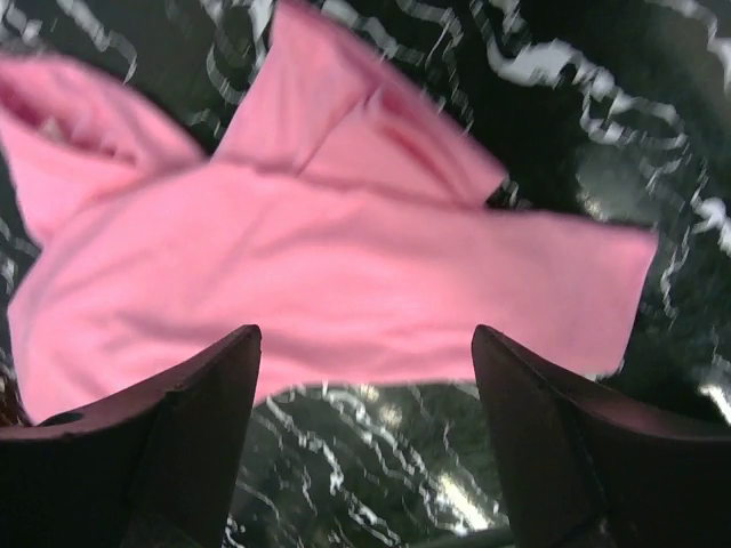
Question: Need the left-right offset of the pink cloth at pixel (334,227) wrt the fingertips.
Answer: 0.016 m to the left

Question: If we only count the gripper's forward direction, how far is the pink cloth at pixel (334,227) from the fingertips?
Answer: 0.084 m

